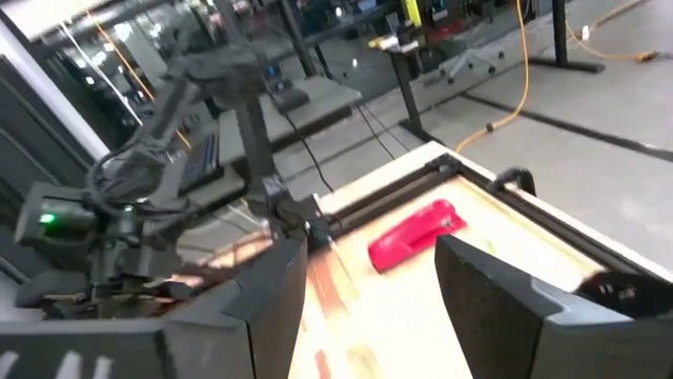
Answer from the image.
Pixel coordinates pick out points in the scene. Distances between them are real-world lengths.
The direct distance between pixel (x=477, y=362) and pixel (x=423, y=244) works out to 516 mm.
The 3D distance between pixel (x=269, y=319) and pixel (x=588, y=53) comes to 3714 mm.
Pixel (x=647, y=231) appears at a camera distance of 1394 mm.
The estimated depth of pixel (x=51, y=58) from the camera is 2907 mm.
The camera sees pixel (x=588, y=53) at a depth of 2883 mm.
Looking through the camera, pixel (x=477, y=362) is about 80 mm away.
